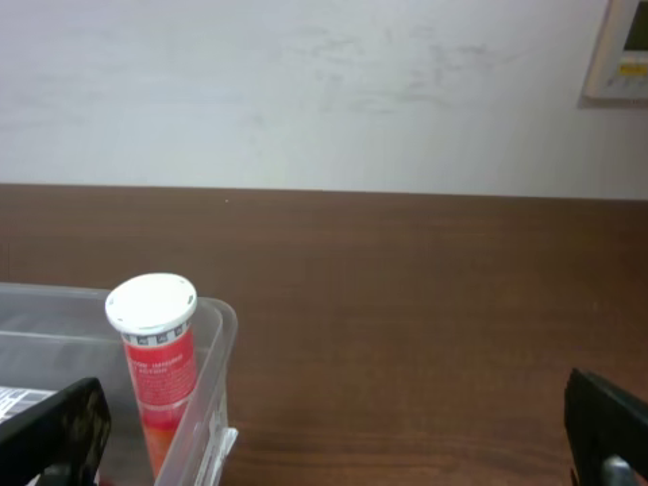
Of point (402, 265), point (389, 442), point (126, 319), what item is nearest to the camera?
point (126, 319)

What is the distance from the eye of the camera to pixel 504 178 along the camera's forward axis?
612 mm

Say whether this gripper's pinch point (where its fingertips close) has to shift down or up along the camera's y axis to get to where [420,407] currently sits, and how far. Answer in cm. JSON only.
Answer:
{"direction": "down", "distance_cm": 7.6}

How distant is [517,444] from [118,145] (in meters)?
0.577

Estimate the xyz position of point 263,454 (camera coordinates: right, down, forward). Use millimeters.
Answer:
(-36, 127, 263)

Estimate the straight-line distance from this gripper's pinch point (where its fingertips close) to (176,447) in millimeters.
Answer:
99

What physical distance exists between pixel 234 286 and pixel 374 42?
34.2 cm

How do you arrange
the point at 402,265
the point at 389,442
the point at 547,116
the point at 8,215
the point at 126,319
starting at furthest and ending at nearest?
the point at 547,116 > the point at 8,215 > the point at 402,265 > the point at 389,442 > the point at 126,319

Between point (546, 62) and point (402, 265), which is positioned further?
point (546, 62)

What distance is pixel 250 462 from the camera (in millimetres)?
258

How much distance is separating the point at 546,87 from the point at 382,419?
47.3 centimetres

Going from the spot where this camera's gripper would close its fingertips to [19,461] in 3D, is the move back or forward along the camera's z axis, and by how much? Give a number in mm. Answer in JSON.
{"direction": "back", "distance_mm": 31}

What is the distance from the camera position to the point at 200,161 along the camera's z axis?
604 mm

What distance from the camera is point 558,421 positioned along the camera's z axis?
0.296 ft

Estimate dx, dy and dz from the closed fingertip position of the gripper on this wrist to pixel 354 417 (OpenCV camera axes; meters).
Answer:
(0.021, 0.080, 0.193)

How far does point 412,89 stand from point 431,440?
0.428m

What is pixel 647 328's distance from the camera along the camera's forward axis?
375mm

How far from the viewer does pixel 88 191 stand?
23.50 inches

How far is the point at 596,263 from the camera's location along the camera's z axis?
466mm

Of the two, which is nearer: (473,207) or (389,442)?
(389,442)

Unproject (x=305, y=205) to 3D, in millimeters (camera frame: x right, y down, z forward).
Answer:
(-24, -48, 571)

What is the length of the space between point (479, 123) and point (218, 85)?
1.126 feet

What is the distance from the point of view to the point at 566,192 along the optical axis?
619mm

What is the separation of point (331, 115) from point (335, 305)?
28.9 cm

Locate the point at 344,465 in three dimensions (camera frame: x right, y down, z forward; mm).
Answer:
(12, 131, 259)

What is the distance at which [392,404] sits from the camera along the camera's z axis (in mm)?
298

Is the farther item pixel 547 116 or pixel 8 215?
pixel 547 116
